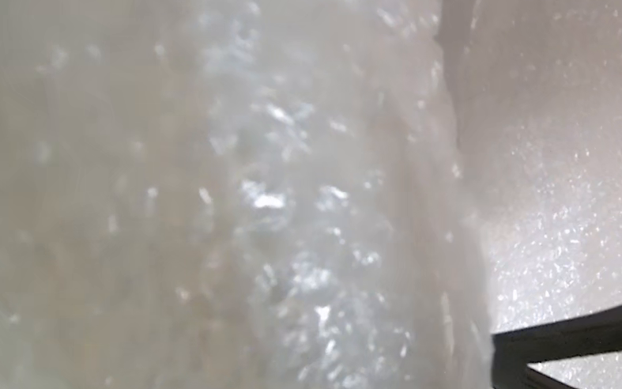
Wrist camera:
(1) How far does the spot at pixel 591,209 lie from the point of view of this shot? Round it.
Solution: 11in.
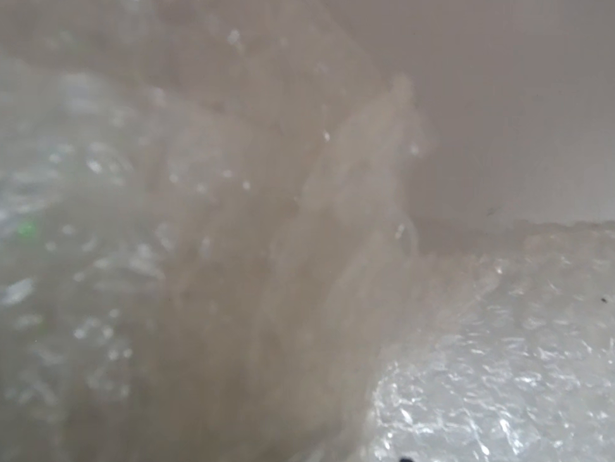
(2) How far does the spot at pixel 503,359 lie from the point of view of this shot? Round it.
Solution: 5in.
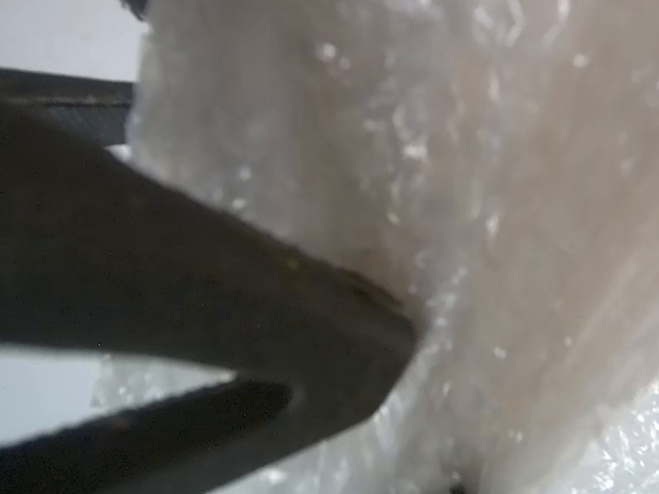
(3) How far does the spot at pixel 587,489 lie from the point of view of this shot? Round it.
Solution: 6in.
